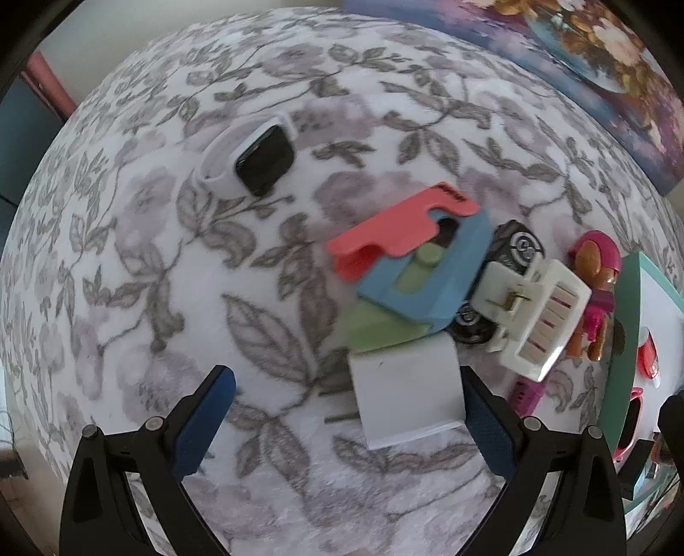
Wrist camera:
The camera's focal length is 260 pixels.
Compute the norm of the vector from point (x=377, y=406) to point (x=135, y=264).
(A) 16.3cm
(B) 9.7cm
A

Depth to point (x=462, y=374), please.
(A) 2.9cm
(B) 9.8cm
(C) 5.3cm
B

Measure point (x=272, y=394) to point (x=506, y=144), straight line.
(A) 22.3cm
(B) 11.6cm
A

